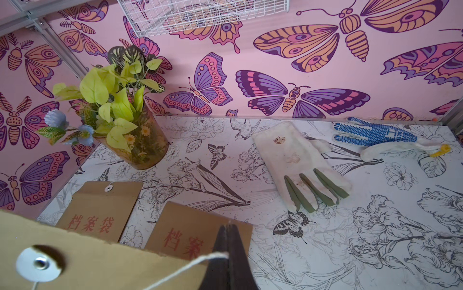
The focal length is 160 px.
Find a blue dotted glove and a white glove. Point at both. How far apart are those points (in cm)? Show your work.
Blue dotted glove: pixel (362, 133), depth ~ 43.1 cm
White glove: pixel (302, 174), depth ~ 40.5 cm
Difference in the image plane ~ 19.6 cm
Depth difference = 43.1 - 40.5 = 2.6 cm
Total distance = sqrt(difference in the image plane**2 + depth difference**2) = sqrt(19.6**2 + 2.6**2) = 19.8 cm
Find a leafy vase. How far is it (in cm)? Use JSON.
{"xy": [147, 140], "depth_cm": 48.8}
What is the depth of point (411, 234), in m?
0.30
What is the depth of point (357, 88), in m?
0.44
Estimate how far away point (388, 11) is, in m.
0.32
